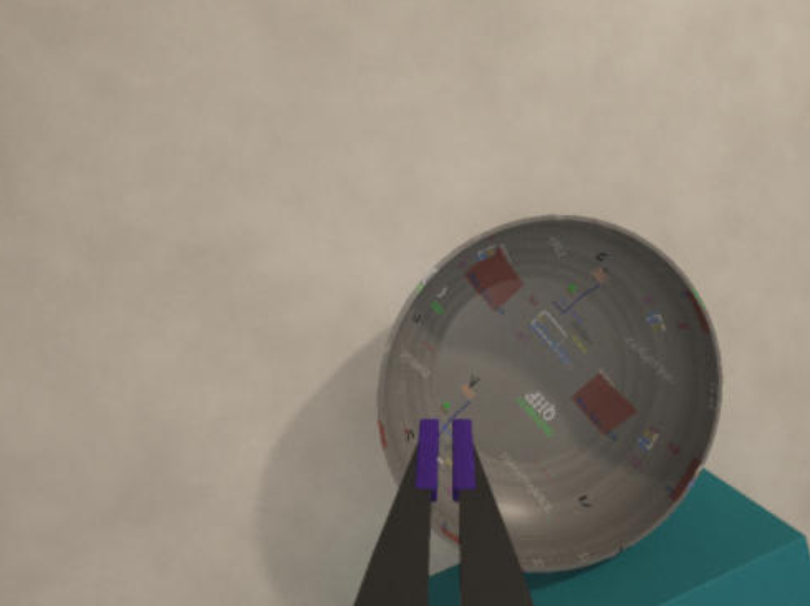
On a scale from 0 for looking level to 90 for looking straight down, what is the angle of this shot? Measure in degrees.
~83°

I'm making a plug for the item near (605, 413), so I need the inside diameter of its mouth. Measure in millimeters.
~168 millimeters

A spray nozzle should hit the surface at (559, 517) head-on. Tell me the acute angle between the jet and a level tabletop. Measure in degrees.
~36°

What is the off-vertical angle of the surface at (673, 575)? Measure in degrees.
~0°

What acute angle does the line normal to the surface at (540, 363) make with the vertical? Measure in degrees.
~0°

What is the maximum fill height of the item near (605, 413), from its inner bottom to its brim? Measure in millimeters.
~42 millimeters

